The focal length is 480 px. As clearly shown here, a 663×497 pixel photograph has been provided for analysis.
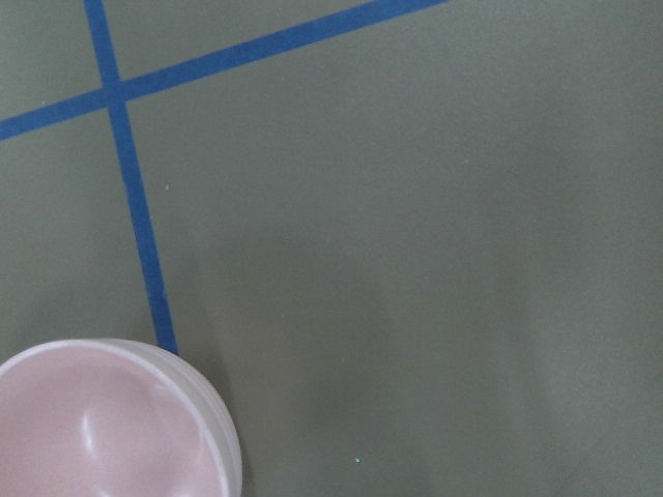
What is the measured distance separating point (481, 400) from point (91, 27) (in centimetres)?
26.0

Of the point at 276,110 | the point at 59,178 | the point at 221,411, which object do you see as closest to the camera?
the point at 221,411

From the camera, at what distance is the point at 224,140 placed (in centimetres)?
22.9

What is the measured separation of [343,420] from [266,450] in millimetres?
41

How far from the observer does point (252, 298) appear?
229 millimetres

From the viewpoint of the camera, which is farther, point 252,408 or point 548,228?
point 252,408

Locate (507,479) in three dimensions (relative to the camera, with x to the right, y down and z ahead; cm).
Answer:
(7.7, 10.3, 21.0)

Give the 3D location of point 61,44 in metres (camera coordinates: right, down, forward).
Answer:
(-0.138, -0.104, 0.243)

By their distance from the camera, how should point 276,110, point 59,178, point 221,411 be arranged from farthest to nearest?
1. point 59,178
2. point 276,110
3. point 221,411

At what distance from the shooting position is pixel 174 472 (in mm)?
231

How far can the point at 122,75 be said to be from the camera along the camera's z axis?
238mm

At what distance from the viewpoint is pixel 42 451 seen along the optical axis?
220 mm

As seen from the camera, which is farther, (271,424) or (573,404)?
(271,424)

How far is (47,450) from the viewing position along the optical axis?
0.221 metres

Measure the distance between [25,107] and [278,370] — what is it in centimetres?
18.9

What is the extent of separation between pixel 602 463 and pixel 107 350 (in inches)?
8.32

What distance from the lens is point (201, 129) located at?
0.231m

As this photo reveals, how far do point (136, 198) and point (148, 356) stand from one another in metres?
0.086

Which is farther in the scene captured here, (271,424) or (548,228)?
(271,424)

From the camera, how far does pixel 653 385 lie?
0.651 ft

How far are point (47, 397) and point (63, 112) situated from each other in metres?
0.140

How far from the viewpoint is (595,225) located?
20.1 centimetres

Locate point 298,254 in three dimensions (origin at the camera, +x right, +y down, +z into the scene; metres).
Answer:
(-0.015, 0.003, 0.224)
